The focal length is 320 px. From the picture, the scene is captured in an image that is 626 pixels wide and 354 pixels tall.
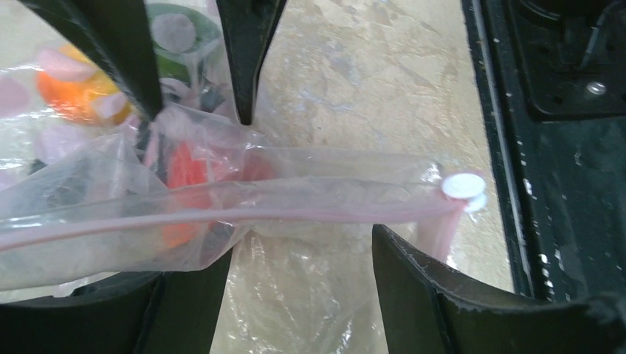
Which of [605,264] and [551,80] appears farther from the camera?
[551,80]

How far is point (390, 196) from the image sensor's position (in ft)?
0.659

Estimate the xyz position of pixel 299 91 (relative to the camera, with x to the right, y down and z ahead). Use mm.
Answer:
(-13, -64, 237)

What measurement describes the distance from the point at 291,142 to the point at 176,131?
0.078m

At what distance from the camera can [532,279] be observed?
179mm

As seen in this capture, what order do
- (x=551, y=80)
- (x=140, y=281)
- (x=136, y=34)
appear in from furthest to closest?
(x=551, y=80)
(x=136, y=34)
(x=140, y=281)

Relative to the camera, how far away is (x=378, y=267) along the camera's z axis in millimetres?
132

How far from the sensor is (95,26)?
10.9 cm

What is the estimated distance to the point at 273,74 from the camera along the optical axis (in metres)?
0.245

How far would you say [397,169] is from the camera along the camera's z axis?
0.208 m

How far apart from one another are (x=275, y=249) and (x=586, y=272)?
17.7cm

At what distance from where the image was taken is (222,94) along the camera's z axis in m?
0.204

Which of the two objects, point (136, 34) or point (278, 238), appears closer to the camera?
point (136, 34)

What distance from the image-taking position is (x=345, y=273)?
190 millimetres

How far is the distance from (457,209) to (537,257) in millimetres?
51

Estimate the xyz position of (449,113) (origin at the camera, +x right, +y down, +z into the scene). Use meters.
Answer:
(0.092, -0.045, 0.220)

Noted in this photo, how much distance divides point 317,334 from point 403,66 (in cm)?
19.2
